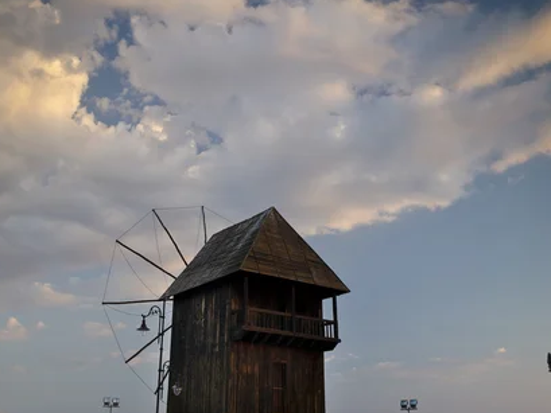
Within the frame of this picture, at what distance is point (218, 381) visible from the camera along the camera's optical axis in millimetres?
25526

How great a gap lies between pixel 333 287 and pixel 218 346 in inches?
280

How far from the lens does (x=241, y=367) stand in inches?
998

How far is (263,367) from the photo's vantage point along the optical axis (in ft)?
85.3

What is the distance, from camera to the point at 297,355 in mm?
27484

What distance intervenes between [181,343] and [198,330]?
6.26 feet

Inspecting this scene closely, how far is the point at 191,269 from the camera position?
31.8 m

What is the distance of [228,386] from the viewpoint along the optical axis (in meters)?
24.9

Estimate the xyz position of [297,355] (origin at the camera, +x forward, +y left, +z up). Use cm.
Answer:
(2748, -110, -780)

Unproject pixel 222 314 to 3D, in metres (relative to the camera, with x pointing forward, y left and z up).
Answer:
(26.72, 2.66, -5.51)

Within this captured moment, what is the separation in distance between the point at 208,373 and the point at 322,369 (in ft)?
20.5

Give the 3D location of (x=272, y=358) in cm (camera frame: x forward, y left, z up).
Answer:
(2647, 15, -766)

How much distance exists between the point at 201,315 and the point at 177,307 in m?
3.22

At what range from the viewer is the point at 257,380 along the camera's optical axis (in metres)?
25.7

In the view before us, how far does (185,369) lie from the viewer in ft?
93.0

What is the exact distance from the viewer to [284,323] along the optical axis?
26.8m

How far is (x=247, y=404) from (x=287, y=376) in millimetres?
2693

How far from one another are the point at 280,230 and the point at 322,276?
3.44 m
